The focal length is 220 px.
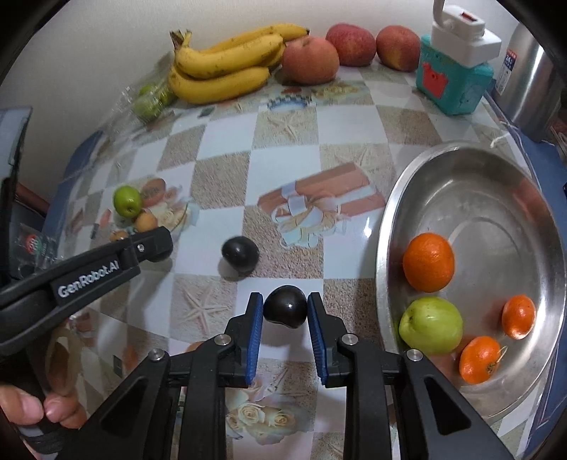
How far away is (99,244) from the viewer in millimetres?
227

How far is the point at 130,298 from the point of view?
18.7cm

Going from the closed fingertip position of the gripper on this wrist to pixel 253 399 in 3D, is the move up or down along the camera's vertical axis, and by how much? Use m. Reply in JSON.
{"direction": "down", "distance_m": 0.084}

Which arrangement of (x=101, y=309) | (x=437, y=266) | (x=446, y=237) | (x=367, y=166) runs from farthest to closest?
(x=101, y=309)
(x=367, y=166)
(x=446, y=237)
(x=437, y=266)

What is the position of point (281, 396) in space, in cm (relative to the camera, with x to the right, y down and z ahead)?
(-0.1, 11.3, 13.2)

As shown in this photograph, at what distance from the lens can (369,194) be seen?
0.16 meters

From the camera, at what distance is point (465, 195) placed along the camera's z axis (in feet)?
0.46

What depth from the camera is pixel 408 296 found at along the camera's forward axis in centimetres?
13.0

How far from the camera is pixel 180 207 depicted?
204 millimetres

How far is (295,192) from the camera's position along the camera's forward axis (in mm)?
177

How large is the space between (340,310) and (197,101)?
1.027 feet

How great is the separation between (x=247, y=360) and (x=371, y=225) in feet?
0.43

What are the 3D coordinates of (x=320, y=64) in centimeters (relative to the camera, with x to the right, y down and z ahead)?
(4.3, -20.5, 18.4)

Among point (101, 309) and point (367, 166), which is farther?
point (101, 309)

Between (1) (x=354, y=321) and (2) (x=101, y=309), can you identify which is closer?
(1) (x=354, y=321)

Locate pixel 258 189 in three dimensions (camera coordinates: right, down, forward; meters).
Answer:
(-0.021, -0.047, 0.186)

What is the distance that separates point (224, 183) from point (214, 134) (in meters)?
0.08

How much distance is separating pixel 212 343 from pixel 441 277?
5.16 inches

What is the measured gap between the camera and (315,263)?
158 millimetres

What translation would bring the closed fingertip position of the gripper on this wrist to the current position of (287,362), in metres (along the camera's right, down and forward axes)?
(0.003, 0.049, 0.012)

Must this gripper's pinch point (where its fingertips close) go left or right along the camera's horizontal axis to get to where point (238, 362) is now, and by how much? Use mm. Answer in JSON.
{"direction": "left", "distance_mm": 17}

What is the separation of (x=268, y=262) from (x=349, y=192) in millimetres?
86

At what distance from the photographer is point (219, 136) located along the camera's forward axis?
0.22 meters

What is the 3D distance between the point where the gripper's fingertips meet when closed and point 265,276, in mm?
39

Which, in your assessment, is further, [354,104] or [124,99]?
[124,99]

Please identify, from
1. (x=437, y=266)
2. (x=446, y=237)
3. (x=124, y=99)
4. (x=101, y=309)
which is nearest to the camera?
(x=437, y=266)

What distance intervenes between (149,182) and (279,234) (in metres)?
0.19
